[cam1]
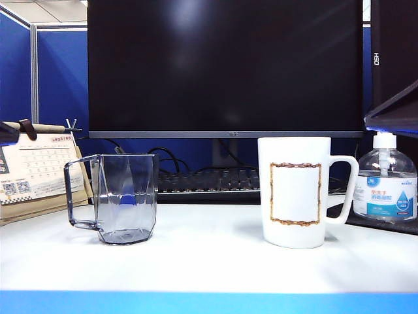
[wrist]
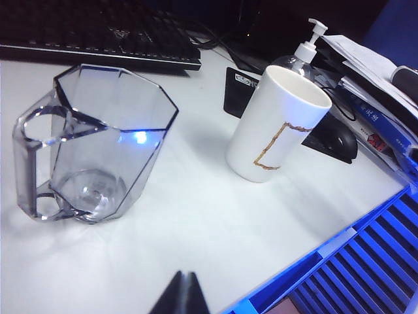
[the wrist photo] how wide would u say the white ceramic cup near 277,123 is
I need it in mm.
72mm
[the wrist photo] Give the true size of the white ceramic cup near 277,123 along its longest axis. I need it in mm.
141mm
